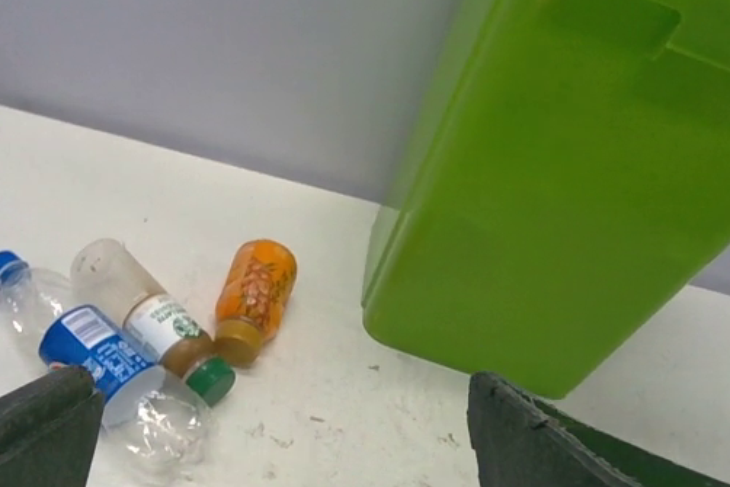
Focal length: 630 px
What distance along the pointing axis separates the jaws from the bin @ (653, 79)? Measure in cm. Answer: Around 29.1 centimeters to go.
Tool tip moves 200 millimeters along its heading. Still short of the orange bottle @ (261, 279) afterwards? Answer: Yep
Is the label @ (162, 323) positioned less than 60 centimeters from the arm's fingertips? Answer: Yep
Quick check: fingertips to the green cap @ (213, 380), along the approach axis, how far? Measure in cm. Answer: It's 18.4 centimeters.
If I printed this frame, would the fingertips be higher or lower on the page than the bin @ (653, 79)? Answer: In the frame, the fingertips appear lower than the bin @ (653, 79).
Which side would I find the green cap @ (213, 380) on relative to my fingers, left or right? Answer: Left for the green cap @ (213, 380).
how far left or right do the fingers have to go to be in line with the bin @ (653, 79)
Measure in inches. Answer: Approximately 9.0 inches to the right.
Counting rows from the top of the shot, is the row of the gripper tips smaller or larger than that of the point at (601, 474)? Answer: The row number is smaller for the gripper tips.
